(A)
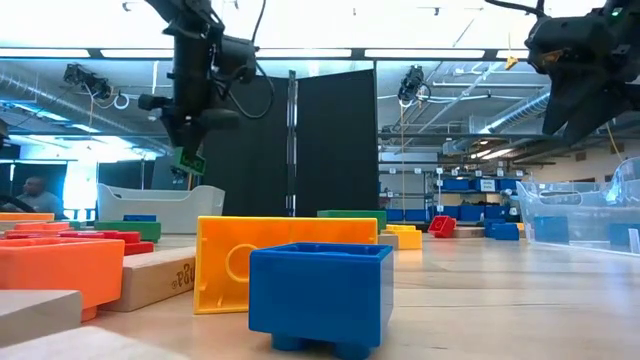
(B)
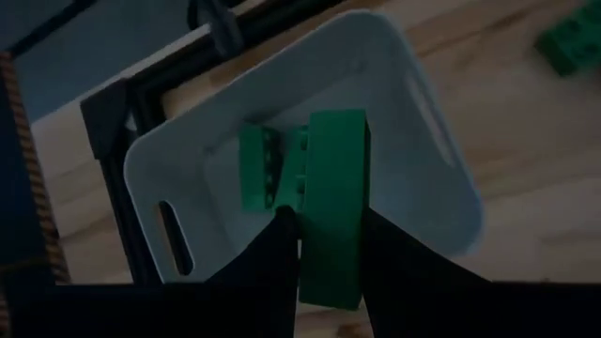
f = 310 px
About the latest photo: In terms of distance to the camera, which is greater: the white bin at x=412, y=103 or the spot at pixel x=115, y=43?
spot at pixel x=115, y=43
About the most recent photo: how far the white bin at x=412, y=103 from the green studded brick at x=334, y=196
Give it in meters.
0.121
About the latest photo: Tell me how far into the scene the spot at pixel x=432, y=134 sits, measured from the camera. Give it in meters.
0.174
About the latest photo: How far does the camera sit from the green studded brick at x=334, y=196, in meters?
0.098
